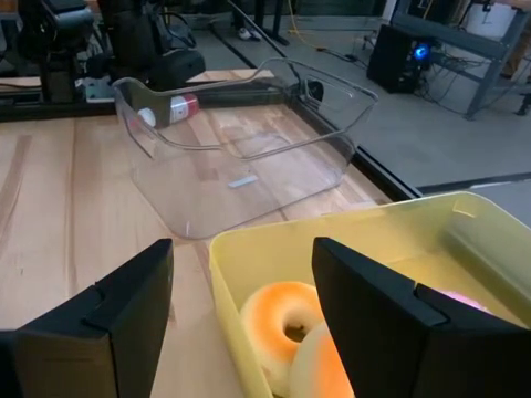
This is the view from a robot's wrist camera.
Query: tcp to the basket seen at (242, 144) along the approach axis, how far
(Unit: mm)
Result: 405 millimetres
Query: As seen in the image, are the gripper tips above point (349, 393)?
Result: yes
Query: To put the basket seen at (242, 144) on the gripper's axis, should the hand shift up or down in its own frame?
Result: down
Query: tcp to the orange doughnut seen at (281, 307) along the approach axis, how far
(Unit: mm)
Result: 113 millimetres
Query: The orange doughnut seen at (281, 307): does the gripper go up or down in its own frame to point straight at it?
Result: down
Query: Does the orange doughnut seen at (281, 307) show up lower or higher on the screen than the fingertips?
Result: lower
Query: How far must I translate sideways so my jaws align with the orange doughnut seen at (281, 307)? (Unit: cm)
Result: right 3 centimetres
